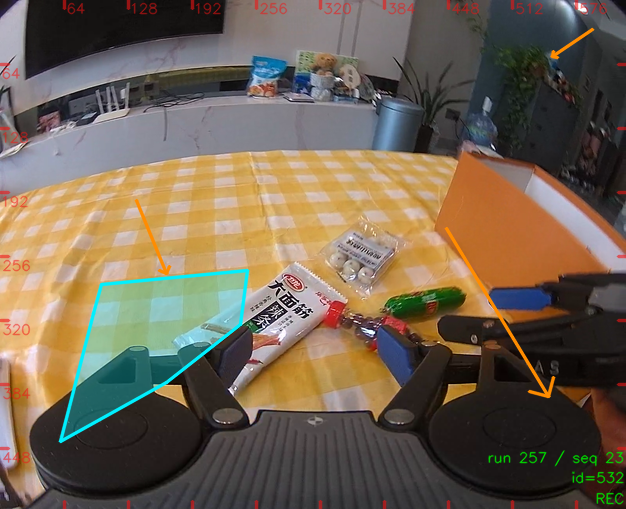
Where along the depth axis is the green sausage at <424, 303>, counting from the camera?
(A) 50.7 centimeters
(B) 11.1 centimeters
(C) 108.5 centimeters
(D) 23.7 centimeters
D
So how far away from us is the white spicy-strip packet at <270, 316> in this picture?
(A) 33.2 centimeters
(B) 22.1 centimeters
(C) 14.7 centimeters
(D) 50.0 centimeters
B
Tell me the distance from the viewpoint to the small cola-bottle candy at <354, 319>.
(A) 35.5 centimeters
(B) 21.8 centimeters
B
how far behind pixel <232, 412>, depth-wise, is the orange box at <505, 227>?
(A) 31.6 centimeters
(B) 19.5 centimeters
B
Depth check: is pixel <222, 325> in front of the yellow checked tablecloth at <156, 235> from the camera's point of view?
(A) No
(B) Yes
B
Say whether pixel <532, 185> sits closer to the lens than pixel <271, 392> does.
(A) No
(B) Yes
A
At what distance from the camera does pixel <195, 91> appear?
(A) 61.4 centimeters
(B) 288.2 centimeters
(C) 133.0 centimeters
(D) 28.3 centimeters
C
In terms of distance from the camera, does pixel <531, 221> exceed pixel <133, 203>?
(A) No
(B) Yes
A
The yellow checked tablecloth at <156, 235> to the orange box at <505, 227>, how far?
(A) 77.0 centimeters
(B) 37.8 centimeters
B
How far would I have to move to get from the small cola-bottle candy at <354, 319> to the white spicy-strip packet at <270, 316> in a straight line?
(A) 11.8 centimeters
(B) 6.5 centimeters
B
